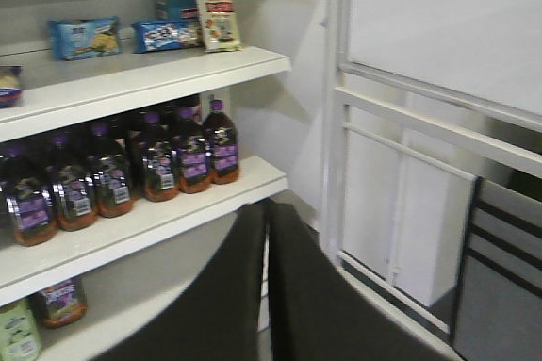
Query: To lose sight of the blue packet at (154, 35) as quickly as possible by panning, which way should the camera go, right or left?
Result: Right
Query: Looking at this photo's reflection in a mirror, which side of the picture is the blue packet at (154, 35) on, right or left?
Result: Right
